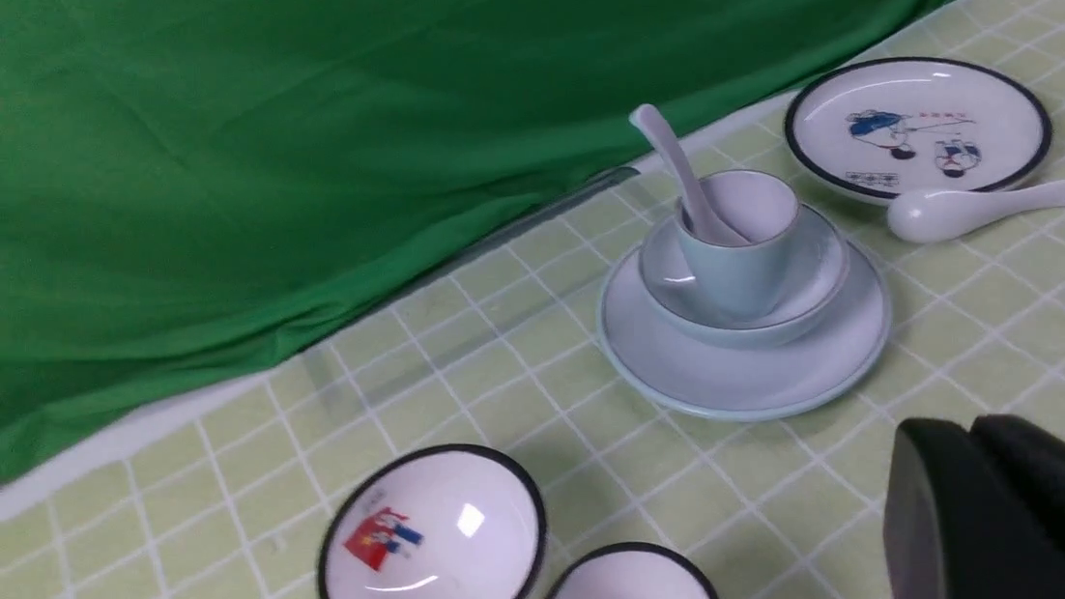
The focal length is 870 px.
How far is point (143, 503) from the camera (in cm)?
52.8
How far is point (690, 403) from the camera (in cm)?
50.4
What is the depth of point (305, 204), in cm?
59.0
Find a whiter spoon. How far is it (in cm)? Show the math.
Pixel: (646, 117)
Endpoints: (635, 110), (727, 246)
Size in pixels = sqrt((727 - 635)**2 + (246 - 110)**2) = 164 px
True size ~ 9.7 cm
Depth = focal length * true size / size in pixels = 870 * 9.7 / 164 = 51.5 cm
